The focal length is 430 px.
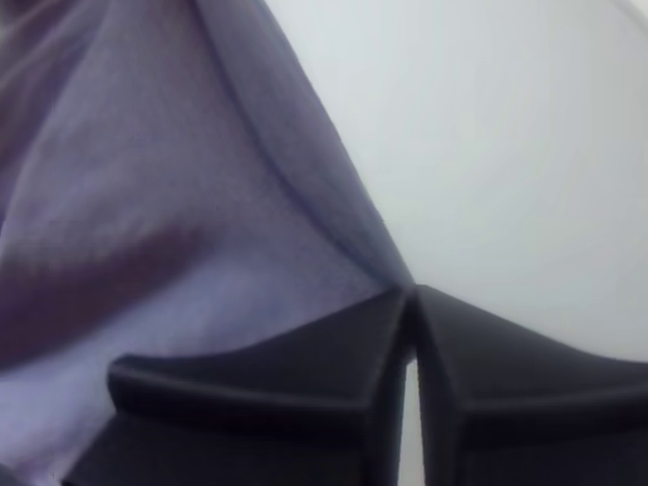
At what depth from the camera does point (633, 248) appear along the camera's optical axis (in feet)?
1.937

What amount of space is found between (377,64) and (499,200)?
329 mm

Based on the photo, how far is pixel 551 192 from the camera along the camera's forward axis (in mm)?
637

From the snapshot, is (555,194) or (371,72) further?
(371,72)

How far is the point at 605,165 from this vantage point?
61.4 cm

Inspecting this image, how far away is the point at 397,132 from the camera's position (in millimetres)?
712

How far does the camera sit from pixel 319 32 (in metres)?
0.768

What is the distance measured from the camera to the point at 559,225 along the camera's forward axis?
0.629 metres

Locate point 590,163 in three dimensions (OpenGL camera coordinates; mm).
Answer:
(448, 127, -621)

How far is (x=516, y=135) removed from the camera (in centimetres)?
66.0

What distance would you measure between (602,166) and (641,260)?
0.593 feet

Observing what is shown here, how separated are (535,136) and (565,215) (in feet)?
0.481

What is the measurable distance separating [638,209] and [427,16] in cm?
53.1

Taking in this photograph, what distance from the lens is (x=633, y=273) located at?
0.588 metres

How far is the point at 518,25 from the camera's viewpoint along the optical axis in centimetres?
67.5

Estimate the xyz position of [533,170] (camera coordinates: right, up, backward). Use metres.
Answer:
(0.344, 0.117, -0.648)

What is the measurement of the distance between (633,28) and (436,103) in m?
0.451

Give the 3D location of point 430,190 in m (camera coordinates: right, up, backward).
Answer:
(0.174, 0.086, -0.691)

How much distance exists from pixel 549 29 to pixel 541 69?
9.6cm
